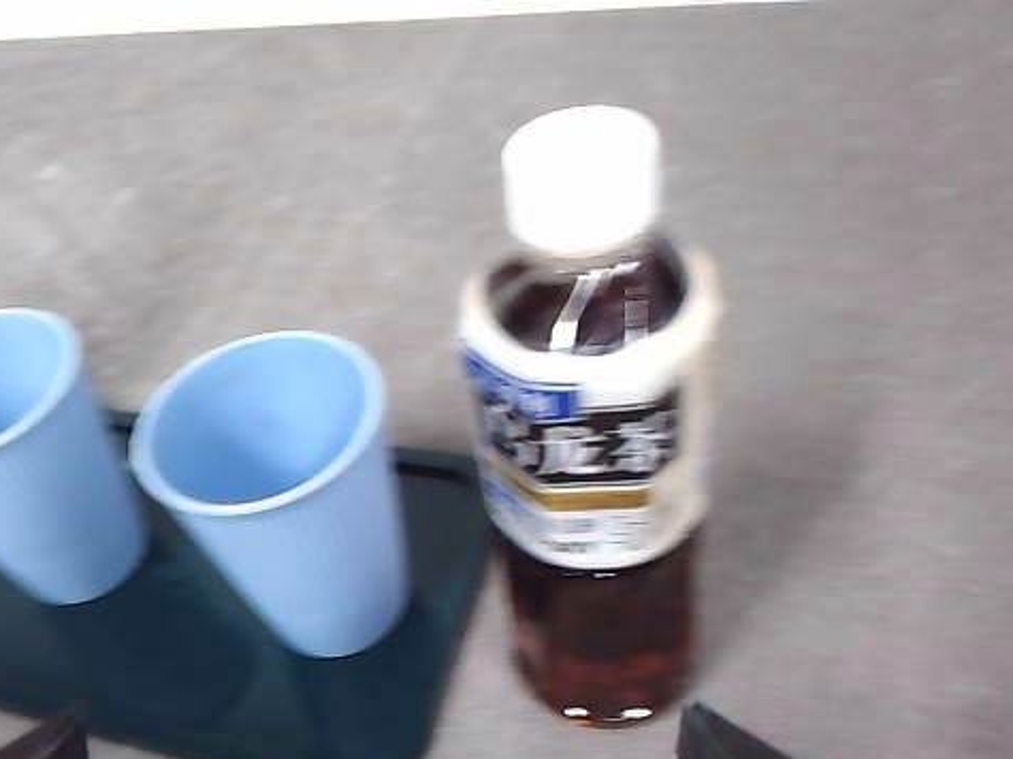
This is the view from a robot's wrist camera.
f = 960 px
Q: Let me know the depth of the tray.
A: 39.1 cm.
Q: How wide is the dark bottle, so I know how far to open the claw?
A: 5.5 cm.
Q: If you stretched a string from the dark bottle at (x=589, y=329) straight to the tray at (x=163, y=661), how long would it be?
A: 24.5 cm.
